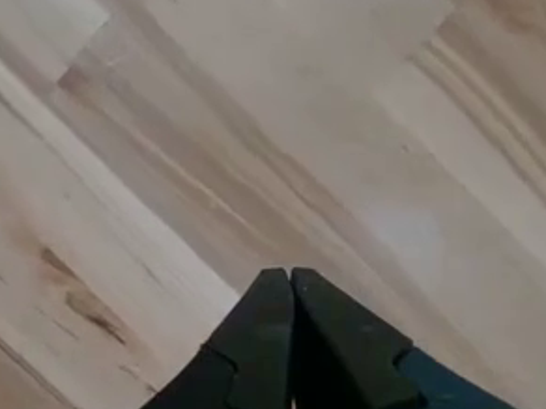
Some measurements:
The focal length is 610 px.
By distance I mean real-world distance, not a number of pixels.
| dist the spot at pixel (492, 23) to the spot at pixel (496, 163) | 1.8in |
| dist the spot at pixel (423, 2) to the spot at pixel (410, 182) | 2.4in |
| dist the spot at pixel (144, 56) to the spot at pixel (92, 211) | 2.5in |
